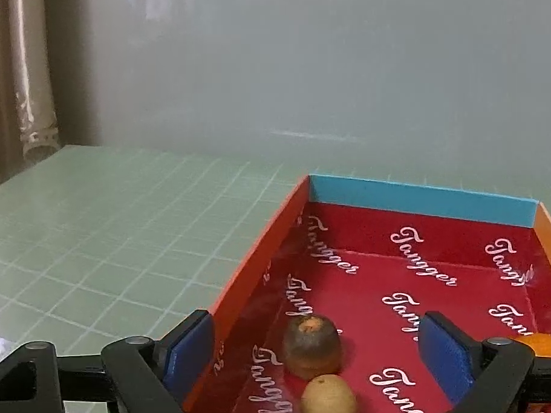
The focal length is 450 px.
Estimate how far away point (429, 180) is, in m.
0.479
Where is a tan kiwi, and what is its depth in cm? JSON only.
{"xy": [329, 404], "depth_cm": 17.3}
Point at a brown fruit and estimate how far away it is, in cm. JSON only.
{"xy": [312, 344], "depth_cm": 20.8}
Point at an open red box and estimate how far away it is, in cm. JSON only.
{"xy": [440, 271], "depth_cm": 30.5}
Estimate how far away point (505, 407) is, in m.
0.072
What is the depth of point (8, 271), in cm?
27.9
